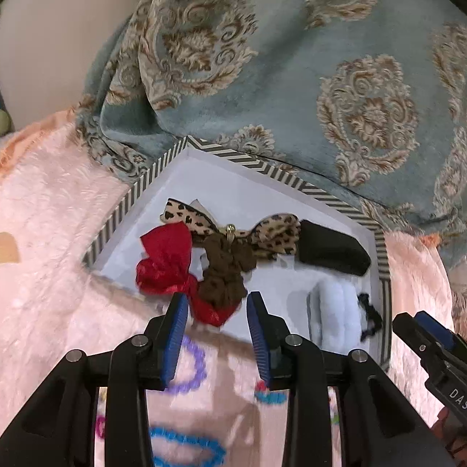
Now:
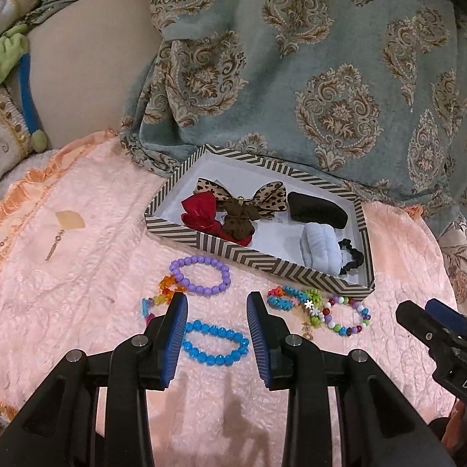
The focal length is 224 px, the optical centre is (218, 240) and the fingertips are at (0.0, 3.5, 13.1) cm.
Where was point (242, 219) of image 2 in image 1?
[230, 276]
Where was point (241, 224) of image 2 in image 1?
[229, 286]
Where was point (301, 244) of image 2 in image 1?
[309, 304]
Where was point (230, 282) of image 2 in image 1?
[206, 374]
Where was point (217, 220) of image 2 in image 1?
[192, 273]
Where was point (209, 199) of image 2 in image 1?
[182, 236]
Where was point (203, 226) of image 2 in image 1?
[169, 287]
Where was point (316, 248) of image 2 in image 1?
[330, 321]
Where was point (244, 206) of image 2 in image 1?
[235, 247]
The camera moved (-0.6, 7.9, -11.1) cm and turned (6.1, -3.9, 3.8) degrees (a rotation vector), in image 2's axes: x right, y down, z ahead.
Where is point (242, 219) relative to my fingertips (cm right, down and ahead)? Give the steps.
Match in image 1: (230, 276)
Lens distortion: small
Without the rotation = (230, 276) rotated by (-6.1, 3.9, -3.8) degrees = (249, 300)
Shift in y = 300 - 219 = 81 px
Pixels from centre = 300 - 240 = 60 px
Depth = (focal length × move down - pixels from centre × move ahead) / shift = (224 × 7.9 - 60 × (-11.1)) / 81 = (1769.6 - (-666)) / 81 = 2435.6 / 81 = 30.1 cm
Right of the camera = (x - centre x) × depth / focal length = (242 - 218) × 30.1 / 224 = 3.2 cm
Down from the camera = (y - centre y) × depth / focal length = (219 - 240) × 30.1 / 224 = -2.8 cm
From the fingertips = (right, down, depth) - fingertips = (3.2, -2.8, 30.1) - (0.0, 3.5, 13.1) = (3.2, -6.3, 17.0) cm
Between the fingers? no
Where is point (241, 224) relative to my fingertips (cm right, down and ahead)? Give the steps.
Match in image 1: (229, 286)
Lens distortion: small
Without the rotation = (229, 286) rotated by (-6.1, 3.9, -3.8) degrees = (249, 310)
Shift in y = 310 - 224 = 86 px
Pixels from centre = 310 - 240 = 70 px
Depth = (focal length × move down - pixels from centre × move ahead) / shift = (224 × 7.9 - 70 × (-11.1)) / 86 = (1769.6 - (-777)) / 86 = 2546.6 / 86 = 29.6 cm
Right of the camera ≈ 3.2 cm
Down from the camera ≈ -2.2 cm
From the fingertips = (right, down, depth) - fingertips = (3.2, -2.2, 29.6) - (0.0, 3.5, 13.1) = (3.2, -5.7, 16.5) cm
Between the fingers? no
